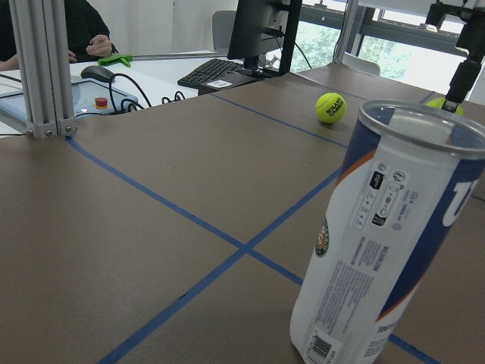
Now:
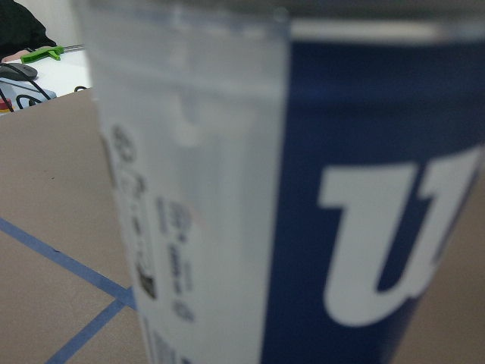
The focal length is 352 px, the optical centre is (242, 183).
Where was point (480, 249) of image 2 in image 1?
[476, 257]
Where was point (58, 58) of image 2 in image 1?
[129, 65]
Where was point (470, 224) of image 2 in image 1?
[471, 242]
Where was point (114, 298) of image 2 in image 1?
[237, 248]
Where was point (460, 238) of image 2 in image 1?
[463, 249]
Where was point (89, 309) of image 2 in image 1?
[224, 252]
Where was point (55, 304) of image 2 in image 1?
[202, 246]
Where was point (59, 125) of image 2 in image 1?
[166, 128]
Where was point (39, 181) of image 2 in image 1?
[165, 168]
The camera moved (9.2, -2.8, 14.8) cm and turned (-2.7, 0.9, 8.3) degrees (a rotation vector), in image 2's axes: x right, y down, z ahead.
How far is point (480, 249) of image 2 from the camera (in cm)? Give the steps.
Match in image 1: (476, 257)
Lens distortion: small
Corrected for the turn = (476, 257) rotated by (2.7, -0.9, -8.3) degrees = (474, 206)
Parallax in y = 206 - 249 = -43 px
Pixels from centre = 206 - 183 = 23 px
Depth = (focal length × move down - pixels from centre × move ahead) / parallax = (352 × (-2.8) - 23 × 14.8) / (-43) = (-985.6 - 340.4) / (-43) = -1326 / (-43) = 30.8 cm
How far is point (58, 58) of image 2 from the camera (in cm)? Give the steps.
Match in image 1: (129, 65)
Lens distortion: small
Corrected for the turn = (129, 65) rotated by (2.7, -0.9, -8.3) degrees = (104, 64)
Parallax in x = 104 - 58 = 46 px
Pixels from centre = 104 - 242 = -138 px
Depth = (focal length × move right - pixels from centre × move ahead) / parallax = (352 × 9.2 - (-138) × 14.8) / 46 = (3238.4 - (-2042.4)) / 46 = 5280.8 / 46 = 114.8 cm
